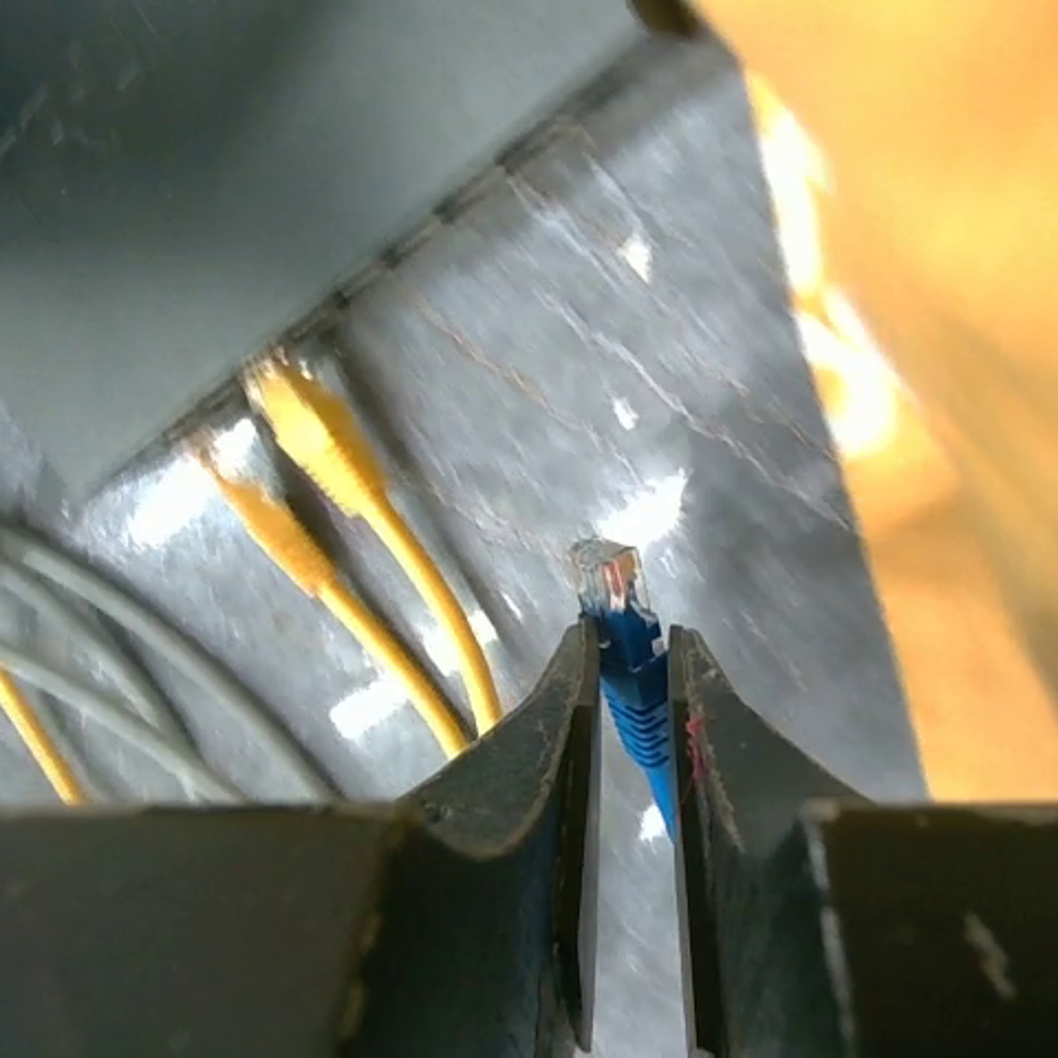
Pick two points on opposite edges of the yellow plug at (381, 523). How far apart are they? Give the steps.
Physical span ≈ 8.5 cm
Edges: (269, 363), (493, 682)
Span in pixels = √((493 − 269)² + (682 − 363)²) = 390 px
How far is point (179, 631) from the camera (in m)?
0.238
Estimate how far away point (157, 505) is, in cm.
22.0
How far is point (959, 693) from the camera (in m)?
0.158
